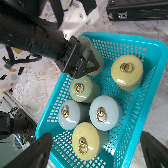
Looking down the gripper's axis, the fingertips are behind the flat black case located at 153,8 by 30.7 cm.
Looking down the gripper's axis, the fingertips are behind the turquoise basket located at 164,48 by 15.2 cm.
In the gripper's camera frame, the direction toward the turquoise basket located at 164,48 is up.
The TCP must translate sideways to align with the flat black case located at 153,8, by 17.8 cm right.
